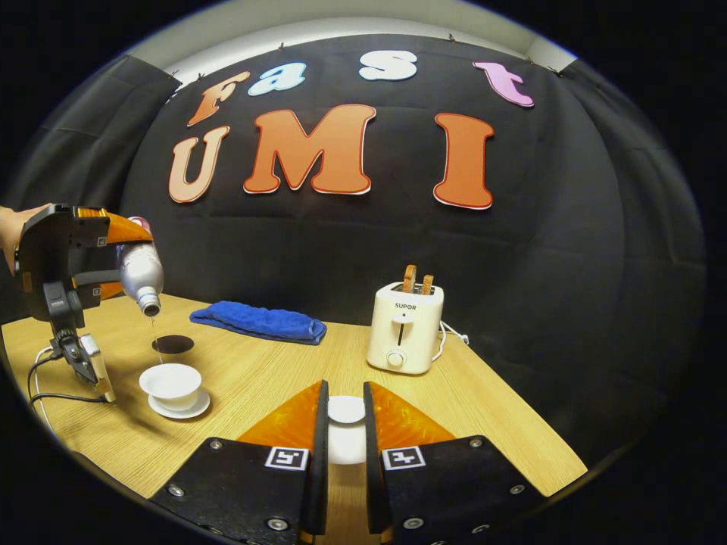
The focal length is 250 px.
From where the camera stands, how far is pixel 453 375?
1.277ft

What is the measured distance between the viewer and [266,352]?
0.437 metres

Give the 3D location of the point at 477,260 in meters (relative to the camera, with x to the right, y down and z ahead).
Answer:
(0.275, -0.033, 0.538)

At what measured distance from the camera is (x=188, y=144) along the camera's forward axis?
0.599 metres

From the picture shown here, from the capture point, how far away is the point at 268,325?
0.526 metres

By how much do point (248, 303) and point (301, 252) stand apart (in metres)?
0.257

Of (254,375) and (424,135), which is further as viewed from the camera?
(424,135)

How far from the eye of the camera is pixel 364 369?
41.2cm

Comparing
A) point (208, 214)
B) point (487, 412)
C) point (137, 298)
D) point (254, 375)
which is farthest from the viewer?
point (208, 214)

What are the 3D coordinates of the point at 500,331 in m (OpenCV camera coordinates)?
(0.368, 0.174, 0.551)

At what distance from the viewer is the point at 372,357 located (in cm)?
41.5

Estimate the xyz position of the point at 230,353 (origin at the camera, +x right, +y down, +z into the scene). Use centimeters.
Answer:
(-25.9, 18.1, 40.1)

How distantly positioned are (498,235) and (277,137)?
0.655 m

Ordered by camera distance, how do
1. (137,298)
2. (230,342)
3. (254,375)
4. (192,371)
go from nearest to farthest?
(137,298), (192,371), (254,375), (230,342)

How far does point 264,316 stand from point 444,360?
0.461 metres

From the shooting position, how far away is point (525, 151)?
0.442 meters

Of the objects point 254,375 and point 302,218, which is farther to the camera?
point 302,218

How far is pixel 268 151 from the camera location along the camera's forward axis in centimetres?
57.1

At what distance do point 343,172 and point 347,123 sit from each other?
0.534 feet

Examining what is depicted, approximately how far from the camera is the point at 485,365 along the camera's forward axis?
0.419m

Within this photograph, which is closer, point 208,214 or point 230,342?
point 230,342

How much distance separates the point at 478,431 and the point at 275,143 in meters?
0.834

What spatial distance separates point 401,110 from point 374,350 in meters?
0.643
